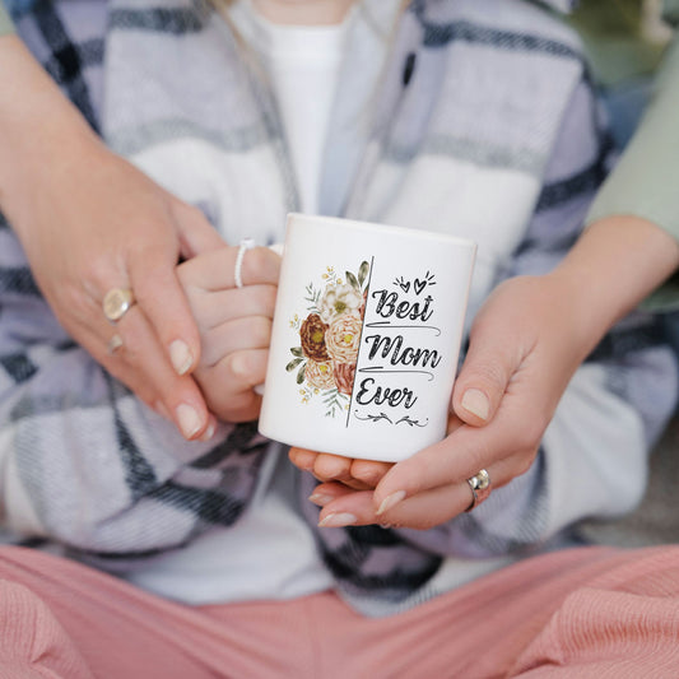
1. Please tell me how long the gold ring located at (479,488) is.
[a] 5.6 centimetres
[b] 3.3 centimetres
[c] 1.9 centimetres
[c]
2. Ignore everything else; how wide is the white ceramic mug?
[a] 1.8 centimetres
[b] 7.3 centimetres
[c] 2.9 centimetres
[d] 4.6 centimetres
[b]
